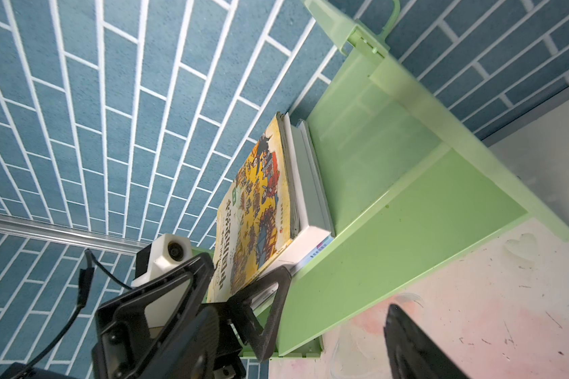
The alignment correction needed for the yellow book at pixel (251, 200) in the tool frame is 2.3 inches to the left and 2.5 inches down.
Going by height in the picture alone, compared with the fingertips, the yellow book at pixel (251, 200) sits higher.
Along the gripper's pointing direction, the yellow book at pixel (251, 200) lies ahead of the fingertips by 7.8 inches.
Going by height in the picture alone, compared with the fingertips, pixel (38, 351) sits lower.
